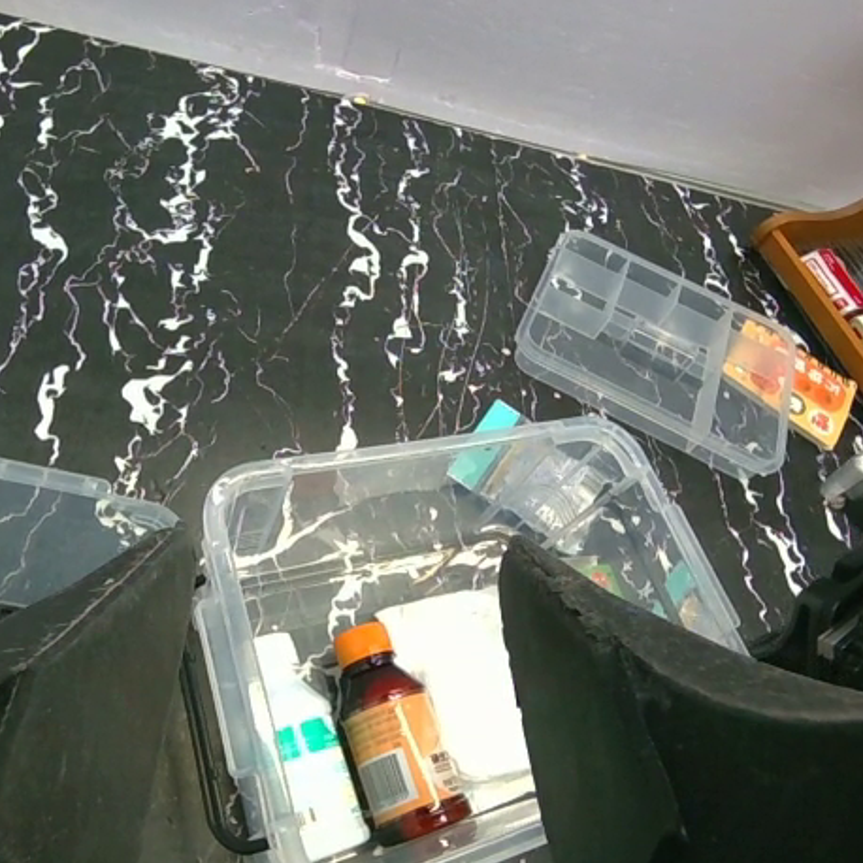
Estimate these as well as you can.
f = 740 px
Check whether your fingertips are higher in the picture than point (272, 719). Yes.
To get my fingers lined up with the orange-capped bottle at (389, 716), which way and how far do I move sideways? Should be 0.7 inches to the right.
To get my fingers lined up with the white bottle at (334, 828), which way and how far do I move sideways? Should be 0.2 inches to the left.
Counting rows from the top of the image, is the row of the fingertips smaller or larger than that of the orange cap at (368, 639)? The row number is smaller for the fingertips.
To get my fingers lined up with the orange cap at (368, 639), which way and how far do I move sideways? Should be 0.4 inches to the right.
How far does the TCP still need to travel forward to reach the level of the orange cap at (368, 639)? Estimated 3.4 inches.
